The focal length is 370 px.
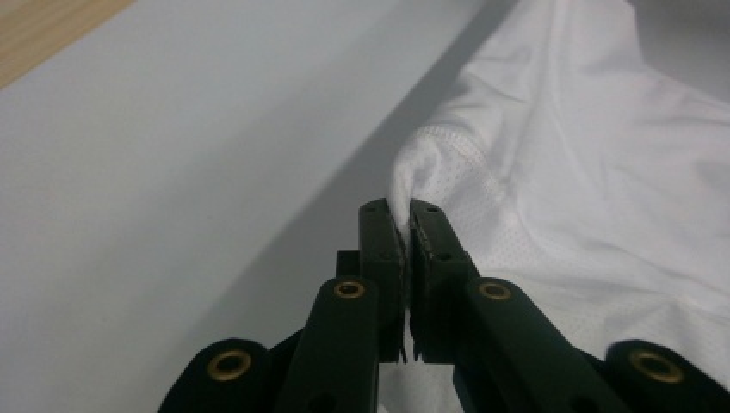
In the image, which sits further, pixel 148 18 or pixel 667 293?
pixel 148 18

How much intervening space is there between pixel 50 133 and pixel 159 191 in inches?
2.66

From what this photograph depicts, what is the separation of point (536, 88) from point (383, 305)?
0.558 ft

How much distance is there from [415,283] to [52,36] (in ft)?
0.929

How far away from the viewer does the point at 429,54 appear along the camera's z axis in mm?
211

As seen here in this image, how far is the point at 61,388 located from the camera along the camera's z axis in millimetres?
141

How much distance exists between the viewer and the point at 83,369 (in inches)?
5.66

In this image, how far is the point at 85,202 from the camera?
0.556 feet

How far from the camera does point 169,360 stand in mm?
146

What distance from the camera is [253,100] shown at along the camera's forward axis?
19.3cm

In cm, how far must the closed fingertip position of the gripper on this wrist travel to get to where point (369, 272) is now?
3.6

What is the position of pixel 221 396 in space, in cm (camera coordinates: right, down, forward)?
(-2.0, 2.6, 5.1)

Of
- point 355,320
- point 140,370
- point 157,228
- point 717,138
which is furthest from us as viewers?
point 717,138

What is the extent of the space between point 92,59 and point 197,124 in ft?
0.250

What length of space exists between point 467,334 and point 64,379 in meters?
0.158

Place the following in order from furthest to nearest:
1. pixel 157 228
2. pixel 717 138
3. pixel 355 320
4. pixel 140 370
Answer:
pixel 717 138 → pixel 157 228 → pixel 140 370 → pixel 355 320

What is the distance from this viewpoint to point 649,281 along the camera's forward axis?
0.551 ft

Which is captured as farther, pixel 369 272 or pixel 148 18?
pixel 148 18

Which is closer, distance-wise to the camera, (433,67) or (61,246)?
(61,246)

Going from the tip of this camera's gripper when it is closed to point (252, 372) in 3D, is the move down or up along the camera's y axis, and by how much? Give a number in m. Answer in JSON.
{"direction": "down", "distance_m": 0.018}

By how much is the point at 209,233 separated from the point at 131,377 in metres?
0.063

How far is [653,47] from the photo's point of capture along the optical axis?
8.95 inches

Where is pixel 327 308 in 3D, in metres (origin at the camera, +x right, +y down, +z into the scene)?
(-0.006, 0.018, 0.066)

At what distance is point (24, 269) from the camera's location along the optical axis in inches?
6.19

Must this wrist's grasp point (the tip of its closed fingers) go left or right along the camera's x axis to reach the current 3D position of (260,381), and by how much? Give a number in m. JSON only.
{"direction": "left", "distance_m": 0.026}

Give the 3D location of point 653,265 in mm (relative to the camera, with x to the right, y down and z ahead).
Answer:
(136, 28, 173)

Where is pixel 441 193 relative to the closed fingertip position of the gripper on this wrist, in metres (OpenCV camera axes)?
(0.018, -0.011, 0.026)
